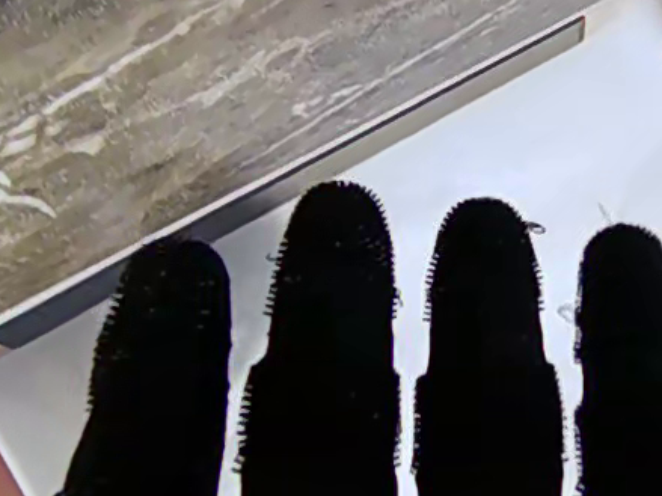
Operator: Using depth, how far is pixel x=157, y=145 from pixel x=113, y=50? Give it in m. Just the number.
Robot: 0.094
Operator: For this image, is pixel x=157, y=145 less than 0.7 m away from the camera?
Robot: Yes
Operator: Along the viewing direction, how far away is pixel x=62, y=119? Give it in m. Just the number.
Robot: 0.328
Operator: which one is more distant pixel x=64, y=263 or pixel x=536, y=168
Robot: pixel x=536, y=168
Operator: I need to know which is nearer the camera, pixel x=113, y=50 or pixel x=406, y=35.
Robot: pixel x=113, y=50
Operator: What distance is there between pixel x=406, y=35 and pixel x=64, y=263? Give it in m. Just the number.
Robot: 0.220
